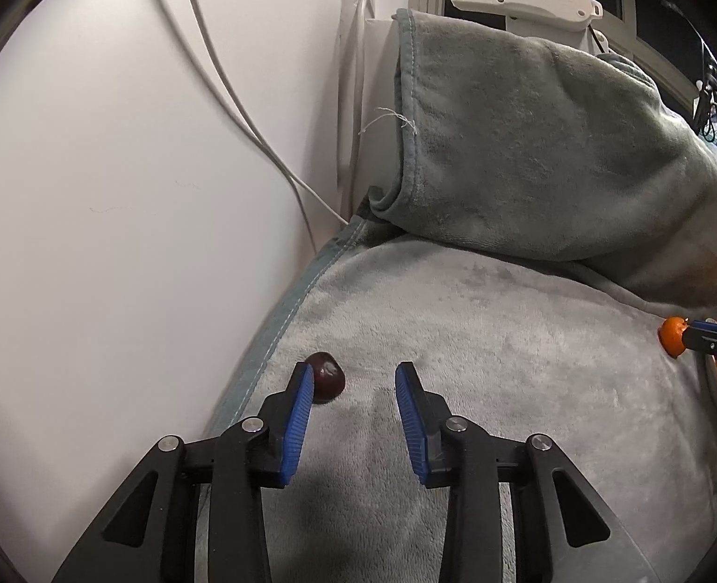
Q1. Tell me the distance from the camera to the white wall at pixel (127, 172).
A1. The white wall at pixel (127, 172) lies at roughly 58 mm from the camera.

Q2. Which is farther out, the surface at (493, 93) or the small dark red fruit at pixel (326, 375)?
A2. Measured from the camera, the farther of the surface at (493, 93) and the small dark red fruit at pixel (326, 375) is the surface at (493, 93).

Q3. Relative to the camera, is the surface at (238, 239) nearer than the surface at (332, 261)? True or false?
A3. True

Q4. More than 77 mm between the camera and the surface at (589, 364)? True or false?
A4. True

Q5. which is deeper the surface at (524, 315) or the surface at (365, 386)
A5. Of the surface at (524, 315) and the surface at (365, 386), the one with the larger depth is the surface at (524, 315).

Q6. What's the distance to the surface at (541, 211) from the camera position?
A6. The distance from the camera to the surface at (541, 211) comes out to 189 mm.

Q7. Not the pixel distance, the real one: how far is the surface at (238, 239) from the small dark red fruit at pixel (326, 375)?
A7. The surface at (238, 239) and the small dark red fruit at pixel (326, 375) are 77 mm apart.

